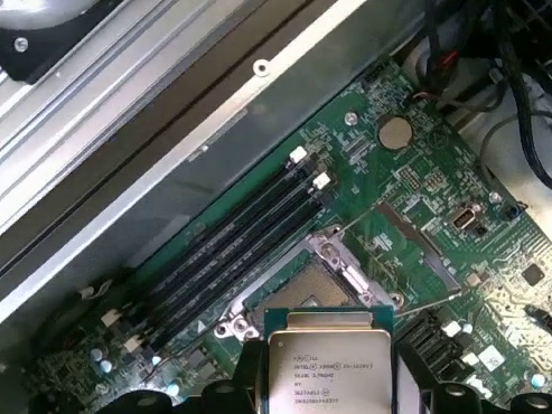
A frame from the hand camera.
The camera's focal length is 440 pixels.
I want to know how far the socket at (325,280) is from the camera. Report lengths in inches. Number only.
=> 10.5
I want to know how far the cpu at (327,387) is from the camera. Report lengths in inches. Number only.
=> 5.2
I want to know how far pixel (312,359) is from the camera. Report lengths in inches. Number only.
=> 5.3
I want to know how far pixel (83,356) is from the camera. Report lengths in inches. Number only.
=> 11.1
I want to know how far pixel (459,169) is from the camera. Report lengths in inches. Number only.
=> 10.5
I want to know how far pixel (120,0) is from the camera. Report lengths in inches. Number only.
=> 11.9
